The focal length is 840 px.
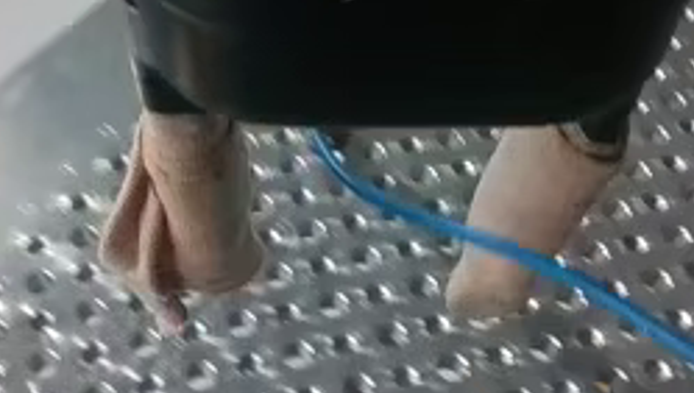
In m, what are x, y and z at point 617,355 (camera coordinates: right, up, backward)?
(0.078, -0.046, -0.249)

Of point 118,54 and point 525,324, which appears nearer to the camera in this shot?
point 525,324

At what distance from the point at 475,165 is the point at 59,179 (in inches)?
5.53

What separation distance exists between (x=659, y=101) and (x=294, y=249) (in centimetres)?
14.8

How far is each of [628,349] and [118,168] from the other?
172 millimetres

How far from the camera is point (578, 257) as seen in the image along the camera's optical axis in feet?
0.885

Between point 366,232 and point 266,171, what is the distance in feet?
0.137

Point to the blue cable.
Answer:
(608, 299)

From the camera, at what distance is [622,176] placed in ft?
0.958

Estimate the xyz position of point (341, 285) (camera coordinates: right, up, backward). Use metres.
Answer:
(-0.002, -0.027, -0.260)

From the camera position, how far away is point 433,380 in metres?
0.241

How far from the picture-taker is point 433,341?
249 mm

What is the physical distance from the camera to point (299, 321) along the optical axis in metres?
0.251

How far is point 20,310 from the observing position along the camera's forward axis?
0.818 feet

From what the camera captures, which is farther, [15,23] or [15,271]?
[15,23]

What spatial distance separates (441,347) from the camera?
248 mm

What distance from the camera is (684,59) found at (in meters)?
0.329

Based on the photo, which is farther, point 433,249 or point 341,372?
point 433,249
